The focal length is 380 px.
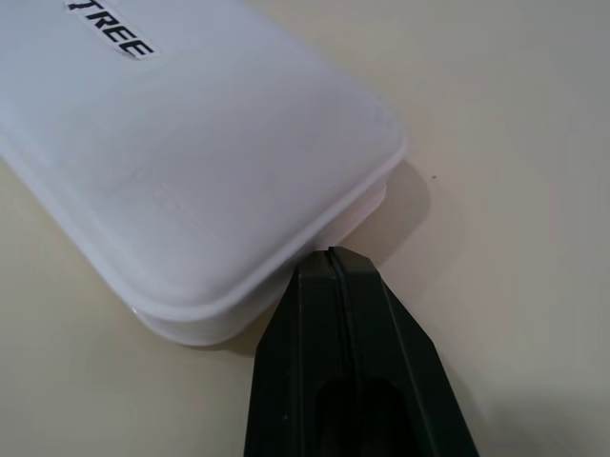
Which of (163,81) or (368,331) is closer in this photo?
(368,331)

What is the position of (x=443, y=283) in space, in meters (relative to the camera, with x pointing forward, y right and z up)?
(0.105, 0.040, -0.015)

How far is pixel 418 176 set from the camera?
0.123m

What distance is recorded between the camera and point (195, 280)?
2.81 inches

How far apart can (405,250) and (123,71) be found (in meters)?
0.091

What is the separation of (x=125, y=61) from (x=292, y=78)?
0.045m

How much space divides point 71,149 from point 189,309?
4.8 cm

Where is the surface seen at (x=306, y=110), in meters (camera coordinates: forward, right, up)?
(0.096, 0.002, 0.030)

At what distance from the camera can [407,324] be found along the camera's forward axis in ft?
0.215

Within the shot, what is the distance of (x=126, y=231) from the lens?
7.5cm

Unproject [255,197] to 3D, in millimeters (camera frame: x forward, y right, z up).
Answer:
(81, -9, 7)

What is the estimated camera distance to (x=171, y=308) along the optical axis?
0.069m

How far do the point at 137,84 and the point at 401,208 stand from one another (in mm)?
82

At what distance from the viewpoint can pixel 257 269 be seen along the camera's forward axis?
0.246ft

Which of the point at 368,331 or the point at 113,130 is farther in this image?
the point at 113,130

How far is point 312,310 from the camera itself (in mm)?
65

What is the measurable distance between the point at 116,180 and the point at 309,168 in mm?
42

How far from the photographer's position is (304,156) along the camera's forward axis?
8.8 centimetres

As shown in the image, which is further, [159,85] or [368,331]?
[159,85]

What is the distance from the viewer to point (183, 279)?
0.233 ft

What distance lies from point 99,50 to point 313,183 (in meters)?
0.070
